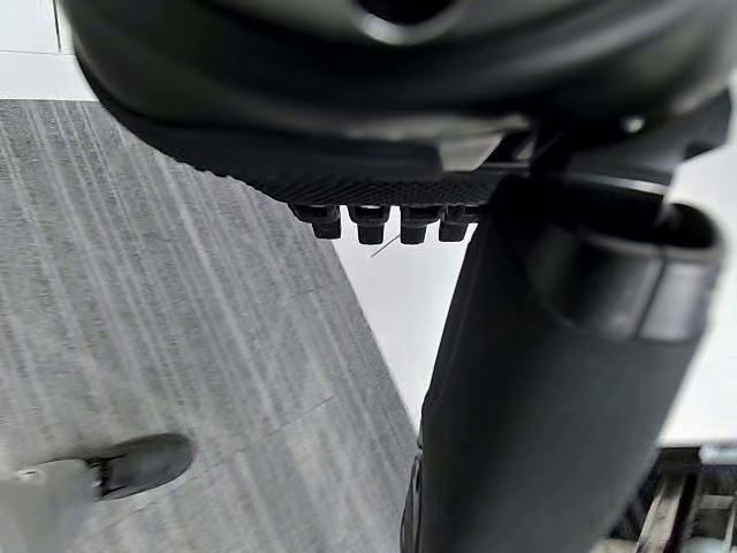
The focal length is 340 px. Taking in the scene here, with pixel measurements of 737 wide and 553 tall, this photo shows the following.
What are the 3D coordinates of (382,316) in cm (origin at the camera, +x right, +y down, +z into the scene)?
(-0.1, 5.0, 73.7)

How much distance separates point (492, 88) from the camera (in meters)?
0.044

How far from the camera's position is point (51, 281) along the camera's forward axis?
1.568ft

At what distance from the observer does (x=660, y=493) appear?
1.400ft

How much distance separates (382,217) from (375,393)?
0.666 meters

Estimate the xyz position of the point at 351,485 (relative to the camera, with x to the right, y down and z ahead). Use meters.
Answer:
(-0.059, 0.360, 0.644)

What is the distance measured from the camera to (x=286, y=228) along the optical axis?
2.370 feet

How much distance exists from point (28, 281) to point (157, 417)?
253 mm

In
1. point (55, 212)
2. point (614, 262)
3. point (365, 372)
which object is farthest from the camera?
point (365, 372)

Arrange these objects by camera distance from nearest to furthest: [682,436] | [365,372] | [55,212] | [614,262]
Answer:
1. [614,262]
2. [682,436]
3. [55,212]
4. [365,372]

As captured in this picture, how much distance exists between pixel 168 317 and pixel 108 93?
0.587m

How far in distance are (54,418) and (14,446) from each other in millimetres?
48

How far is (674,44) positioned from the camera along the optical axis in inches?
1.48

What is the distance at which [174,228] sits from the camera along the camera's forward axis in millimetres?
593

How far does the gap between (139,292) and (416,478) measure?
601 mm

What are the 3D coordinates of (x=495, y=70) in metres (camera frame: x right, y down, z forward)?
(0.014, -0.027, 0.042)

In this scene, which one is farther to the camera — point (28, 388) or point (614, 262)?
point (28, 388)

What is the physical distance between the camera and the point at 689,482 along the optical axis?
404mm

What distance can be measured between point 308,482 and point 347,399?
6.26 inches

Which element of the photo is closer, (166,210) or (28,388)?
(28,388)

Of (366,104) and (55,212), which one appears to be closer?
(366,104)

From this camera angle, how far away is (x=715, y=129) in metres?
0.045

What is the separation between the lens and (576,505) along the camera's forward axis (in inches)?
2.12
